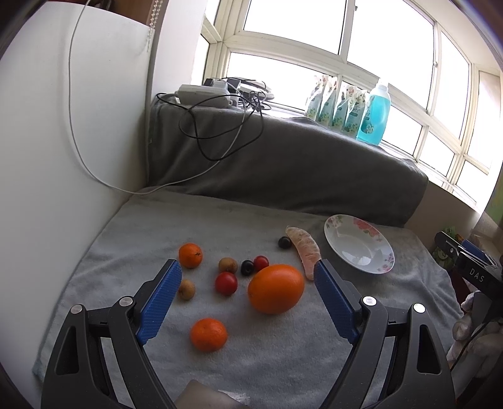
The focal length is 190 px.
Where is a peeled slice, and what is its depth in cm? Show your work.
Location: (304, 243)
Opposite edges: (298, 254), (317, 245)
Apparent size = sqrt((317 - 298)**2 + (254 - 245)**2) = 21 px
Physical size ~ 3.7 cm
Distance from the camera = focal length * physical size / apparent size = 190 * 3.7 / 21 = 33.5 cm
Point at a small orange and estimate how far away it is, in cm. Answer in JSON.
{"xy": [208, 333], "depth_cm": 16.9}
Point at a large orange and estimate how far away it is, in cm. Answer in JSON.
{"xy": [276, 287], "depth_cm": 20.8}
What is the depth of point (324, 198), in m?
0.469
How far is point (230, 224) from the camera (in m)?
0.371
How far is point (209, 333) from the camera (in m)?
0.169
